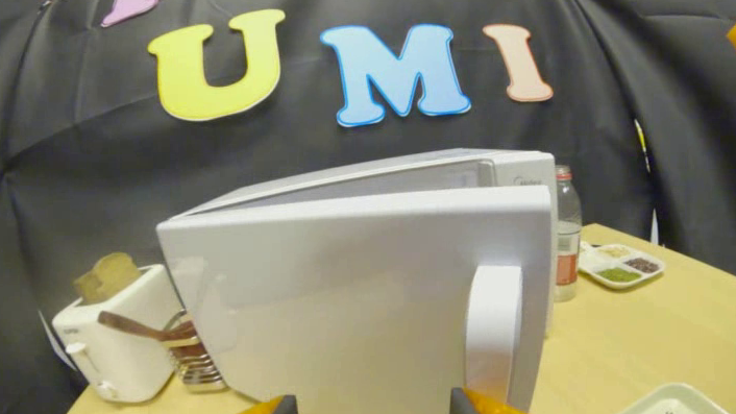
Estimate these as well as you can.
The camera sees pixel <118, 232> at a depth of 62 centimeters.
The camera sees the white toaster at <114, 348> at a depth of 32 centimeters.
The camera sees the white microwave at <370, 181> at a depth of 34 centimeters.
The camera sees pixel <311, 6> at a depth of 75 centimeters.
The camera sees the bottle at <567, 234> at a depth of 43 centimeters.
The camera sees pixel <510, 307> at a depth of 12 centimeters.
